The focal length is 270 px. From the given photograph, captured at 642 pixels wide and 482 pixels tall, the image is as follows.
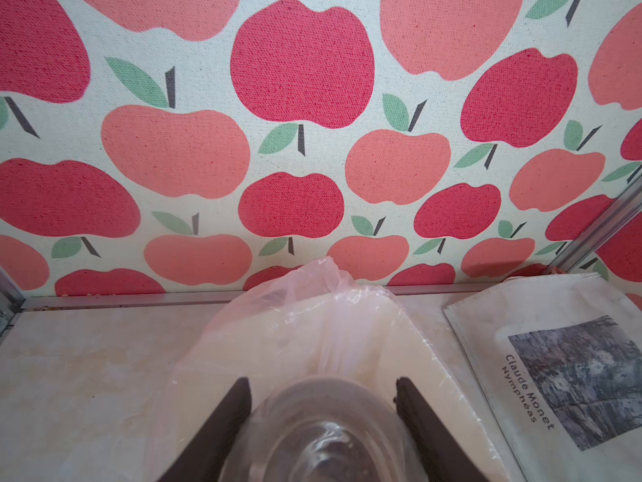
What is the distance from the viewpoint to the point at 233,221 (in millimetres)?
475

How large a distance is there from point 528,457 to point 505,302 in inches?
9.05

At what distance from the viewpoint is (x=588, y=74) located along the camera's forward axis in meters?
0.405

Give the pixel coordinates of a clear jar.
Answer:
(320, 429)

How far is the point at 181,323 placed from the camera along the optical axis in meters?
0.495

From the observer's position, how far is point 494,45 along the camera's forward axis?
0.362m

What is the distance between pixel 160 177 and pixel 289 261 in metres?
0.266

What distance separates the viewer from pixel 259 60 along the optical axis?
13.02 inches

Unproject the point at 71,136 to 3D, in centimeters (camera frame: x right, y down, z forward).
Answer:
(-32.1, -12.6, 34.7)

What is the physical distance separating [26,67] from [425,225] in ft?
2.022

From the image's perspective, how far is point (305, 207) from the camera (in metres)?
0.480

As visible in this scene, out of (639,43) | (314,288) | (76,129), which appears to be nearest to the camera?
(314,288)

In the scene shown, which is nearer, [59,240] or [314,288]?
[314,288]

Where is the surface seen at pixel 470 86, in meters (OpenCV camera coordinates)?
(0.221, -0.215, 0.392)

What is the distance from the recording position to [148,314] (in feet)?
1.633

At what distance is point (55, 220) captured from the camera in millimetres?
418

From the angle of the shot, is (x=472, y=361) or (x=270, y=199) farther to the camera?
(x=472, y=361)

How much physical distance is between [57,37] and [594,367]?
32.49 inches
